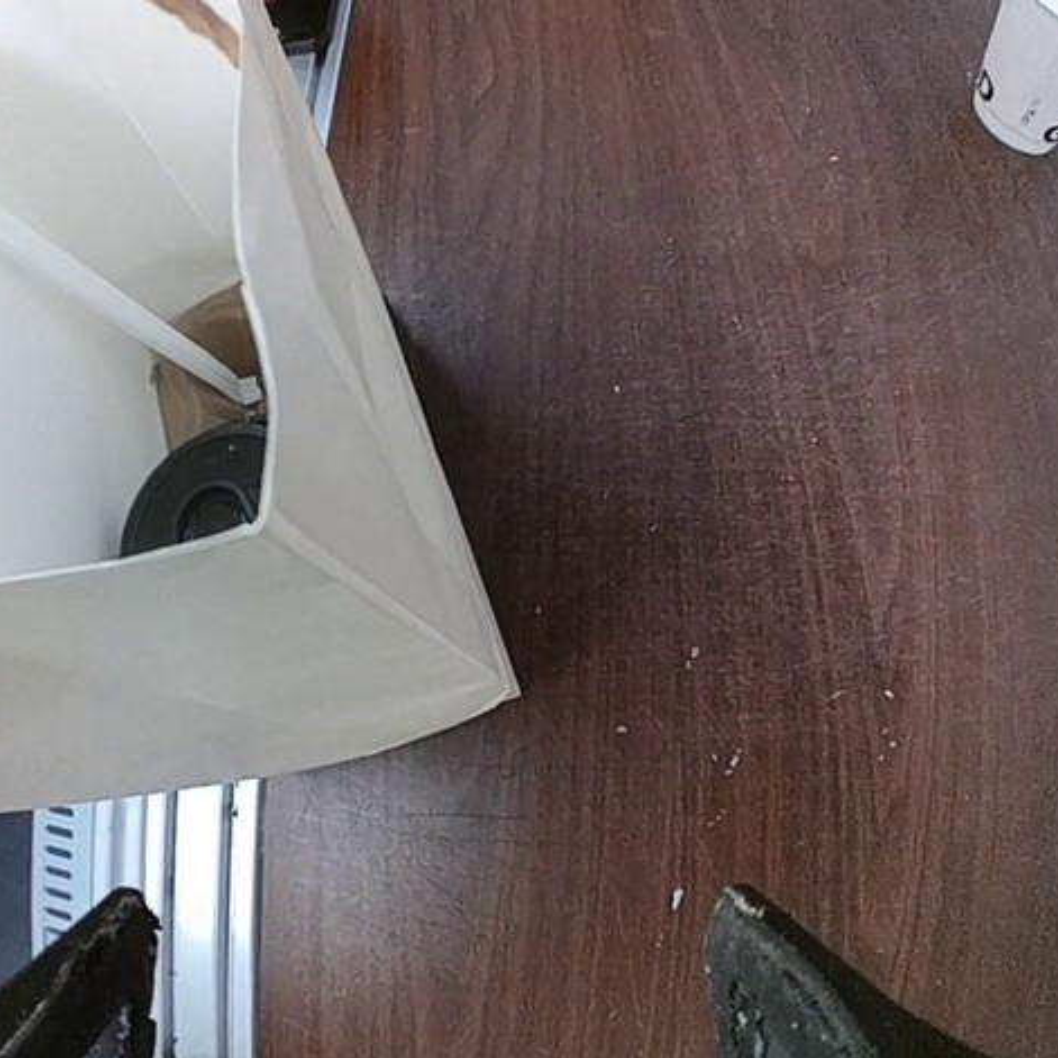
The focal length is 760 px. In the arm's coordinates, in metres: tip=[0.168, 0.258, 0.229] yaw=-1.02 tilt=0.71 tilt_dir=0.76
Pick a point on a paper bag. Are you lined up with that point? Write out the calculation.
Paper bag: pixel (7, 189)
Spot straight below the gripper: (525, 806)
Error right in the image: about -0.142 m
Error up in the image: about 0.192 m
Image right, in the arm's axes = (cos(yaw), sin(yaw)) = (cos(-1.02), sin(-1.02)) = (0.523, -0.852)
Image up, in the arm's axes = (-sin(yaw), cos(yaw)) = (0.852, 0.523)
Move = error right * image right + error up * image up = -0.142 * (0.523, -0.852) + 0.192 * (0.852, 0.523) = (0.089, 0.221) m
Goal = tip + move = (0.168, 0.258) + (0.089, 0.221) = (0.257, 0.479) m
Length of the move = sqrt(0.089^2 + 0.221^2) = 0.238 m
Lined up (within 0.02 m)? 0.238 >= 0.02, so no
